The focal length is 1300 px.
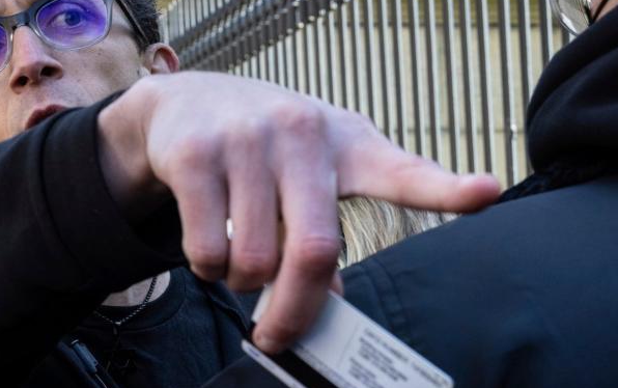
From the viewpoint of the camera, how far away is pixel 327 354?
931 mm

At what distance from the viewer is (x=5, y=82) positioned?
2.27m

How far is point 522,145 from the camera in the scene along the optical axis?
6.47 m

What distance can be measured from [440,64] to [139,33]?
689cm

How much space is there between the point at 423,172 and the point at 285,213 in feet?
0.34

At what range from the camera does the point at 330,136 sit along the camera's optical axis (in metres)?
0.93

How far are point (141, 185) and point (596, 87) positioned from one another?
41cm

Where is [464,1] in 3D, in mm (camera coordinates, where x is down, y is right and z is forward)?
(-805, 645, 5542)

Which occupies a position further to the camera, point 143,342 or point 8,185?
point 143,342

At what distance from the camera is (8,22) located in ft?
7.40

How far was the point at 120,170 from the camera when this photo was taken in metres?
1.09

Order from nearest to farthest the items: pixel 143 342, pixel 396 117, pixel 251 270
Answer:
pixel 251 270 < pixel 143 342 < pixel 396 117

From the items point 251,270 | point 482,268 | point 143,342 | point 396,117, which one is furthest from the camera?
point 396,117

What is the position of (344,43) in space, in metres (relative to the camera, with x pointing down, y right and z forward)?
(-0.77, 0.18, 6.73)

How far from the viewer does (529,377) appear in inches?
39.8

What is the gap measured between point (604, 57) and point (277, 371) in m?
0.46

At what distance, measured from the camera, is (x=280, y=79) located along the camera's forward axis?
7.25 m

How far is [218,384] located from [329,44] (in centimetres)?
563

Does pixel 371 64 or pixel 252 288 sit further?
pixel 371 64

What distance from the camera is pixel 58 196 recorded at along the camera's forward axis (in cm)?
111

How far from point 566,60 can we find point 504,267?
27 centimetres

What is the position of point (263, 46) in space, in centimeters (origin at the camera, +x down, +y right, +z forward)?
(-83, -26, 738)
